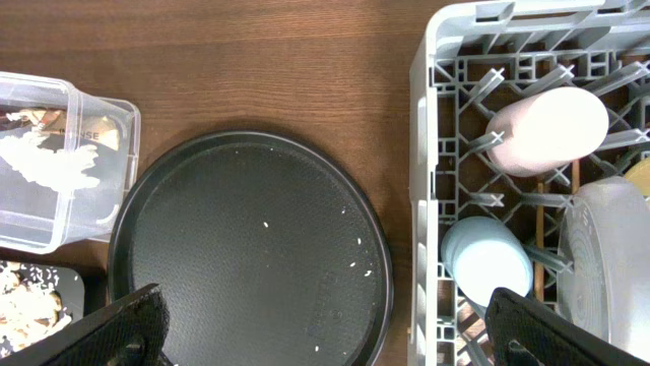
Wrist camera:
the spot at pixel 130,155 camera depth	44 centimetres
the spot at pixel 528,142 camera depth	27 centimetres
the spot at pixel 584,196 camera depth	23 centimetres
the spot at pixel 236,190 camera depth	41 centimetres
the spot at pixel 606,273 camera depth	20 centimetres
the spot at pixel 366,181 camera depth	39 centimetres
